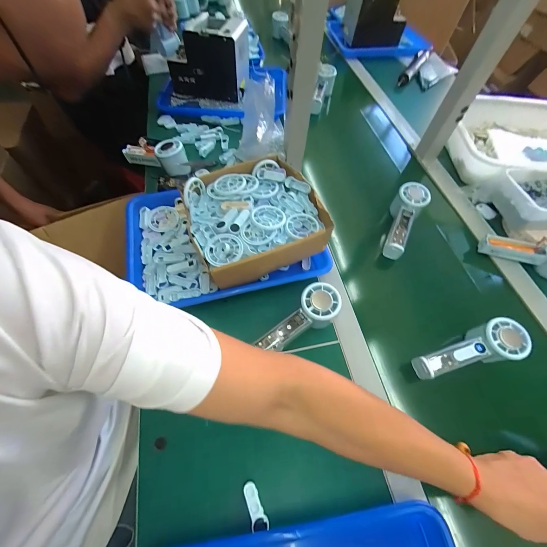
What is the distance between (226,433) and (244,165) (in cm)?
43.5

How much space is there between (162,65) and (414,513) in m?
1.17

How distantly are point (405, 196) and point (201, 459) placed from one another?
0.55 metres

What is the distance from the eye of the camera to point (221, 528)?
0.30 meters

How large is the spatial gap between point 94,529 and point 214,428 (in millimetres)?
193

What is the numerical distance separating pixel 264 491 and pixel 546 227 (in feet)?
2.15

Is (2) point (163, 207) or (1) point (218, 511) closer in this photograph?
(1) point (218, 511)

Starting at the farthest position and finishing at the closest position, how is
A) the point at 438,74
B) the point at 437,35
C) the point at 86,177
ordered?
1. the point at 86,177
2. the point at 437,35
3. the point at 438,74

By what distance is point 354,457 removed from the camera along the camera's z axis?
24.7 cm

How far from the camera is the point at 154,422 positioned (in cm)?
34.8

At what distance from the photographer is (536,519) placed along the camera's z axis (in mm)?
234

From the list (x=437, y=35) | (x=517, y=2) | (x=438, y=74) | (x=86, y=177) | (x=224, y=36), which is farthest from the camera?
(x=86, y=177)

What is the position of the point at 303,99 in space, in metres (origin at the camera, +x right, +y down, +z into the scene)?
(0.079, -0.452, 0.684)

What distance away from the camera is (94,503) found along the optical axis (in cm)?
34.4

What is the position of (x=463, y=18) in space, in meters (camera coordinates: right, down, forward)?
(0.828, -1.108, 1.149)

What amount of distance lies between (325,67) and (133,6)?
1.562 ft

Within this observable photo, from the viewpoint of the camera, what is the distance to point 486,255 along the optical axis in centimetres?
50.9

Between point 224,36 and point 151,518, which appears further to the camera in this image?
point 224,36

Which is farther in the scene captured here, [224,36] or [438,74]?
[438,74]

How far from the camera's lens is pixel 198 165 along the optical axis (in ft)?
1.88

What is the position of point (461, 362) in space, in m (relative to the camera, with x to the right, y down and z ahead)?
(0.264, 0.125, 0.371)

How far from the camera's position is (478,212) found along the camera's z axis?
21.97 inches

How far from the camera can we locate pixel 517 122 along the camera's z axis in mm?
649
